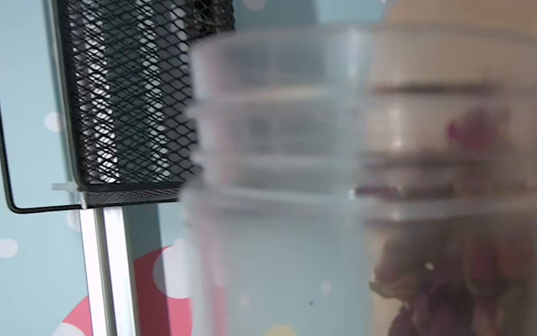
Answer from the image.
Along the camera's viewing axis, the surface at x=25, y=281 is 391 mm out.
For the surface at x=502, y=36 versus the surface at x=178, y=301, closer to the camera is the surface at x=502, y=36.
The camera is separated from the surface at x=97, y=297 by 358 mm.
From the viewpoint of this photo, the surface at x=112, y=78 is 378 mm away.
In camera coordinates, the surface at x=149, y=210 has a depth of 412 mm.
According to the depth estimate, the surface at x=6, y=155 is 366 mm from the camera.
